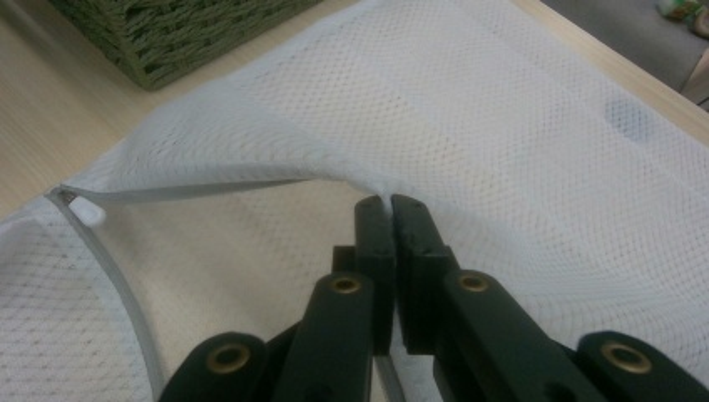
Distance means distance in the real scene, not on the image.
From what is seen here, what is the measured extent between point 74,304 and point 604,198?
357mm

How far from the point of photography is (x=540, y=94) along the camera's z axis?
0.32 m

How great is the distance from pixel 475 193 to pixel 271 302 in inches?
6.27

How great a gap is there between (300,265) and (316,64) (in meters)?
0.17

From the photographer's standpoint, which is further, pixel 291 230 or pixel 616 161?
pixel 616 161

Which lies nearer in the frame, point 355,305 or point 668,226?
point 355,305

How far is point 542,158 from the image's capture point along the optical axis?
0.948 ft

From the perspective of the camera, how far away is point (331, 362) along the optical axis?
0.168ft

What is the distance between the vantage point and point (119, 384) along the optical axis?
17.8 cm

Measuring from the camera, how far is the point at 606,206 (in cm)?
27.9

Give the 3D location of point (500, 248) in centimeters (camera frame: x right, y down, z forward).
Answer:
(9.7, 3.2, 24.1)

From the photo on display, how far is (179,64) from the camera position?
25.8 centimetres

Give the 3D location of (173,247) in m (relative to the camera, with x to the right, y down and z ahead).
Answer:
(-0.107, 0.027, 0.213)

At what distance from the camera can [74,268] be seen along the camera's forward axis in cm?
18.6

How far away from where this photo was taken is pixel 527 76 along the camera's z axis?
329 mm

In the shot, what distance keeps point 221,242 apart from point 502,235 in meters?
0.18

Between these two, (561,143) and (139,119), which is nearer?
(139,119)

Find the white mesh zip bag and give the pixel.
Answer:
[534, 143]
